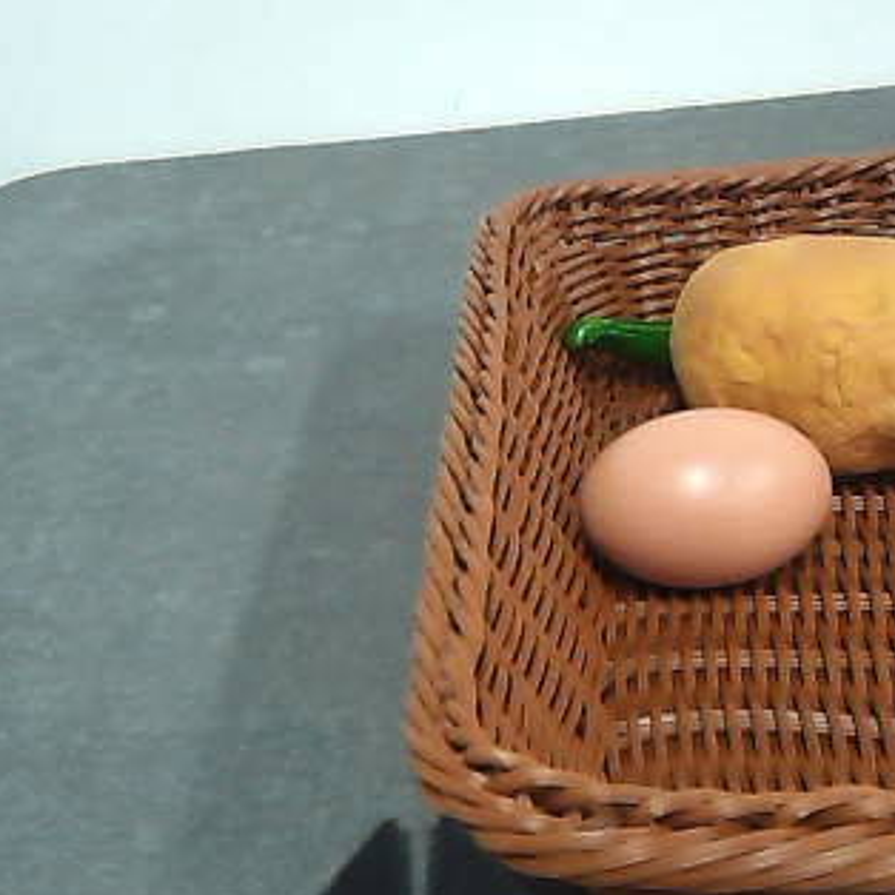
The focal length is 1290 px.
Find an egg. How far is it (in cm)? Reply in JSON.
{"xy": [705, 494], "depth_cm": 29.6}
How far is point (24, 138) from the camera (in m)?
0.71
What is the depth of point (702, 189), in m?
0.41
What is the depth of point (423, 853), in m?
0.27
